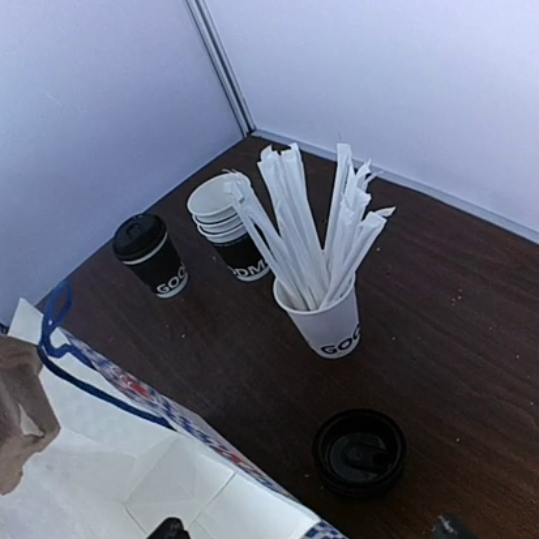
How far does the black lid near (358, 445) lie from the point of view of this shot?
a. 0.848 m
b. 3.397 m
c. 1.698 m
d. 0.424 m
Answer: d
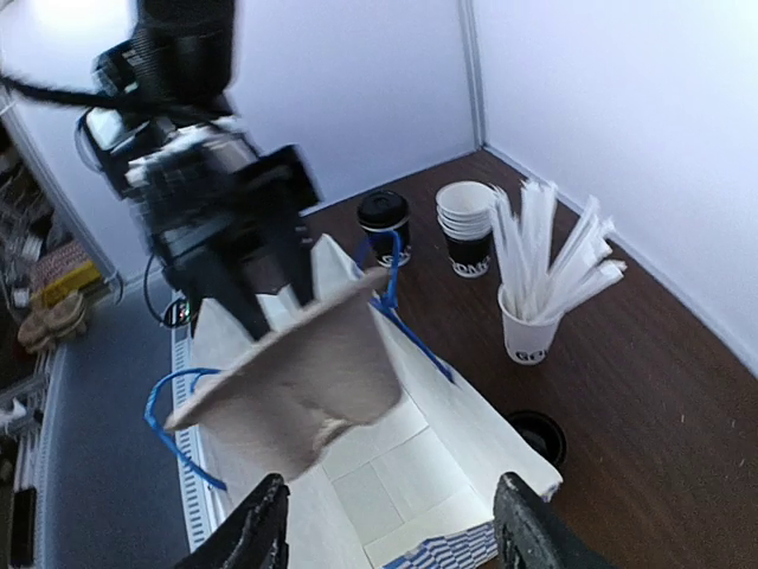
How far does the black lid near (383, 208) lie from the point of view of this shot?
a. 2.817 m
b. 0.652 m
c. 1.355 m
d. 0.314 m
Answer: b
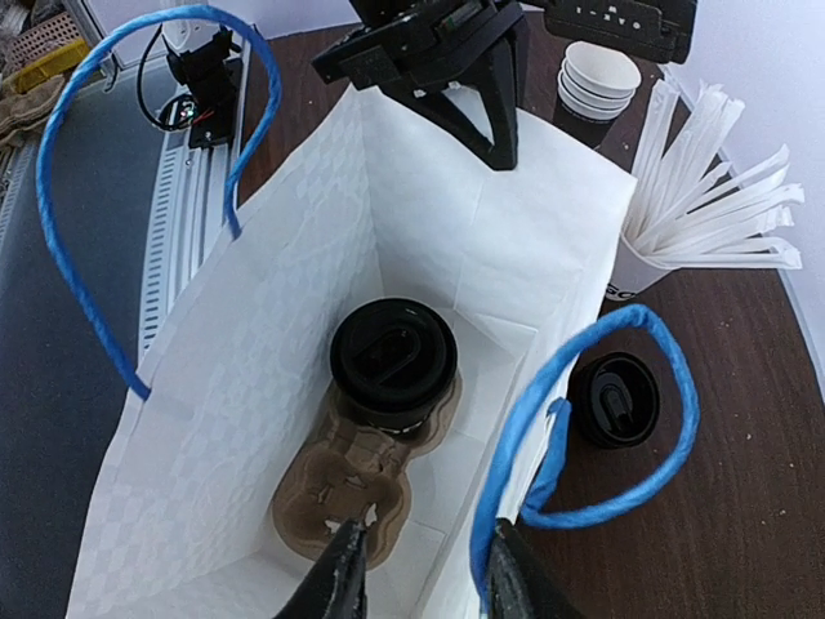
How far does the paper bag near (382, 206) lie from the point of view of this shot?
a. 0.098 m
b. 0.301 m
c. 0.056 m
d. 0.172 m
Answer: b
